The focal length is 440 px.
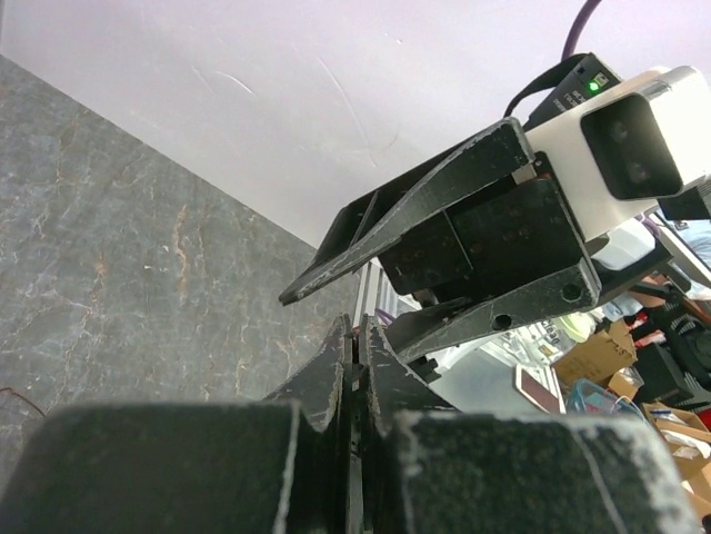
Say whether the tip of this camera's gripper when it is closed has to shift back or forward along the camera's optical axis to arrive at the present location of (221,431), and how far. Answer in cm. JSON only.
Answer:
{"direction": "back", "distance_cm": 11.0}

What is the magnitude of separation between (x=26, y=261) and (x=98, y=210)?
12.5 cm

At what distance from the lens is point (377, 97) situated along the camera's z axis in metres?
0.690

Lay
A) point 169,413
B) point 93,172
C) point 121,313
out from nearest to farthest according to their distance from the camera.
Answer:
point 169,413
point 121,313
point 93,172

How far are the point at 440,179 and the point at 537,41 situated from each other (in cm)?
56.1

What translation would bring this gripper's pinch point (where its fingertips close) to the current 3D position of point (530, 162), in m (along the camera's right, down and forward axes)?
(0.073, -0.064, 0.034)

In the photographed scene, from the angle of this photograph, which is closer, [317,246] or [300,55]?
[300,55]

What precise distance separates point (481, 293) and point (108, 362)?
17.50 inches

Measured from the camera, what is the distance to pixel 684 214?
17.0 centimetres

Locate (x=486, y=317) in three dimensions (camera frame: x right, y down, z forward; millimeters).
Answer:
(55, 22, 195)

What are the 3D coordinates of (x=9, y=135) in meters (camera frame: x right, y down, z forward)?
(-0.476, -0.179, 0.582)

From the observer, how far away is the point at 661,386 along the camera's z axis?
2.875 m

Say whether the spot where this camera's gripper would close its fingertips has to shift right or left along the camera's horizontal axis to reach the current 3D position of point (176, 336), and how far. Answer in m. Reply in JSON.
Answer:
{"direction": "left", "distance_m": 0.234}

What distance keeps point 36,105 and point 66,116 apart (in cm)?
3.8

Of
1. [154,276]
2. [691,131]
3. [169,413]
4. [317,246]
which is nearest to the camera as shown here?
[169,413]

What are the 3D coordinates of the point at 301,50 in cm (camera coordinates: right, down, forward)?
(-9.2, -32.9, 65.6)

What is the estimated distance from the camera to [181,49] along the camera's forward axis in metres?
0.672

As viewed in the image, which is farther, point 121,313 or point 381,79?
point 381,79

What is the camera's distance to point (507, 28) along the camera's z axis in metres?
0.612

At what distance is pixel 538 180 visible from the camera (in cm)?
18.8

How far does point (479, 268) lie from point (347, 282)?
2.030 ft

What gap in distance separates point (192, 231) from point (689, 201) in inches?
25.14

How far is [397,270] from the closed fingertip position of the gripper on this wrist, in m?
0.098

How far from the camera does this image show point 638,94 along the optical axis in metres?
0.158

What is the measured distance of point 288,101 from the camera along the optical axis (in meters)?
0.707

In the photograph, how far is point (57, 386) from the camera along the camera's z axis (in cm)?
43.9

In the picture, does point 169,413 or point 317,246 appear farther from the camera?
point 317,246
